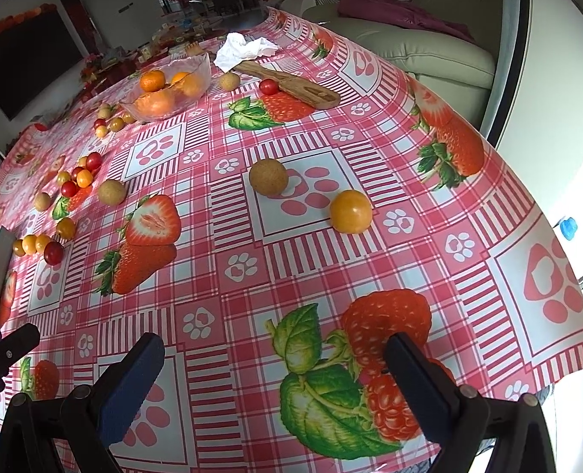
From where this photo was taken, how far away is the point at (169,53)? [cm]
About 127.6 cm.

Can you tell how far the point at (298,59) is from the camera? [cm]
About 31.3 cm.

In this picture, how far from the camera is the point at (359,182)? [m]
About 0.171 m.

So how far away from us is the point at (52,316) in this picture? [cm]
About 14.8 cm.

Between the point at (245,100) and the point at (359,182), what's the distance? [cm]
About 17.5 cm.

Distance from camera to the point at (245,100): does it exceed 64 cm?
No.

